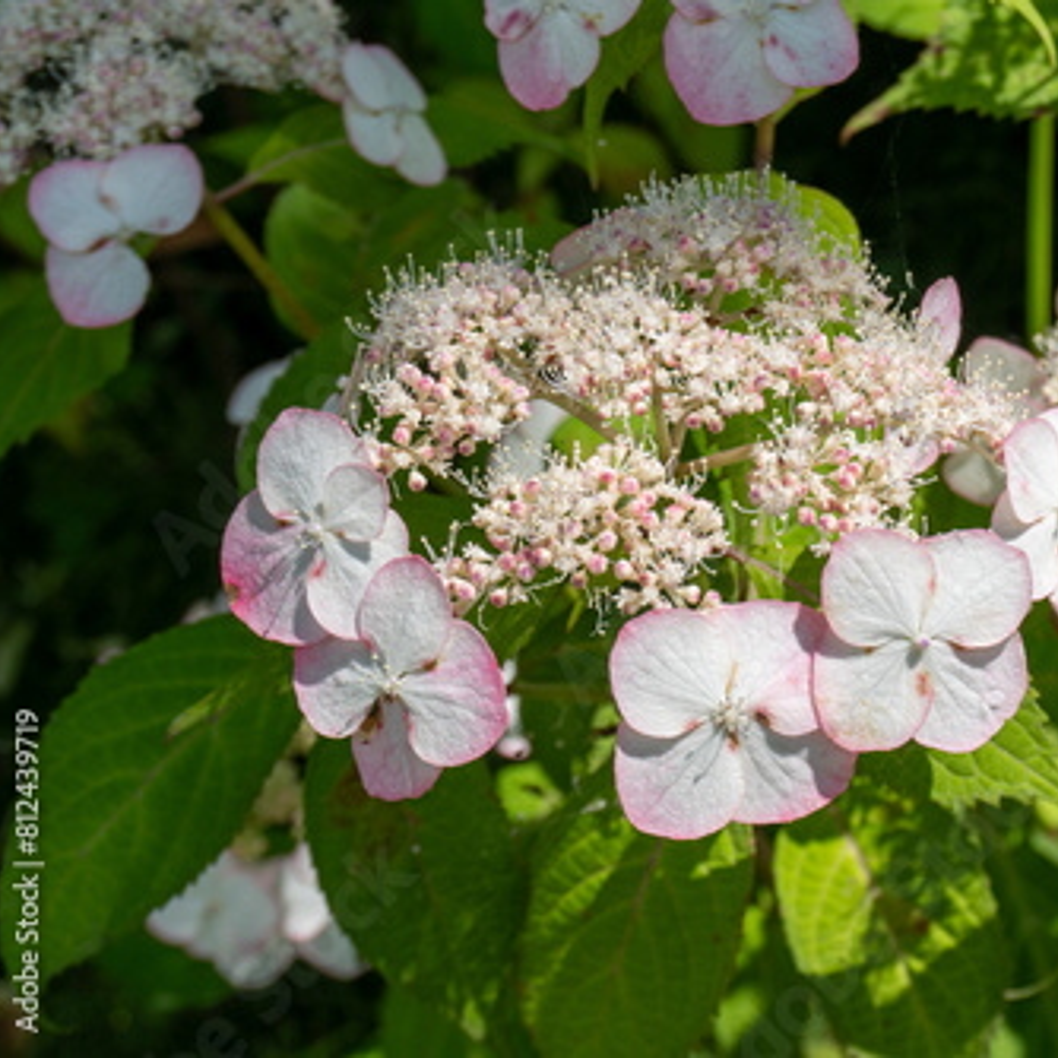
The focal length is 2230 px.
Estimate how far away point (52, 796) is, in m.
0.350
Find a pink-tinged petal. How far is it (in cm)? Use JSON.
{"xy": [267, 574], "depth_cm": 29.1}
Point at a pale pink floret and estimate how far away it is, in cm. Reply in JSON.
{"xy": [720, 720], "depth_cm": 28.3}
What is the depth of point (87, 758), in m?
0.353
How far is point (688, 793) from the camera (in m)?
0.284
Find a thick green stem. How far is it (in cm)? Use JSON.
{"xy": [1037, 229], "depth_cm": 42.8}
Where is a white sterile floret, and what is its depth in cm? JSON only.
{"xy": [920, 641], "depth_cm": 28.3}
